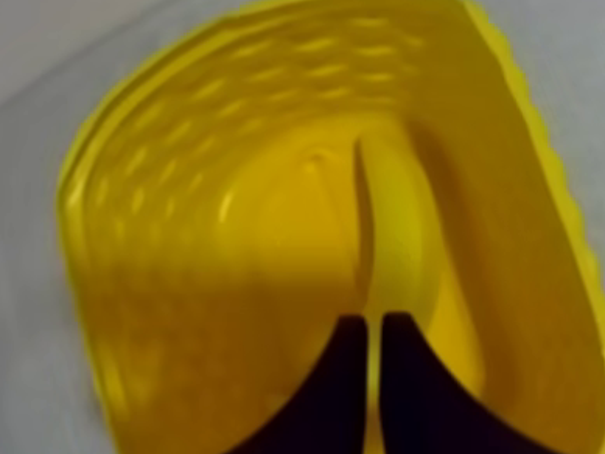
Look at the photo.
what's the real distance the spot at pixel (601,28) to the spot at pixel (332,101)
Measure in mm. 167 mm
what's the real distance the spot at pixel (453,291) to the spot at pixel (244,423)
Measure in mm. 127 mm
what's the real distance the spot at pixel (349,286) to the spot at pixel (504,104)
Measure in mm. 136 mm
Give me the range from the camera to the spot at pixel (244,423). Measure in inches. 11.6 in
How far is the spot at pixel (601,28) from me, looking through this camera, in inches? 12.1 in
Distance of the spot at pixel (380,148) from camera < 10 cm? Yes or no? No
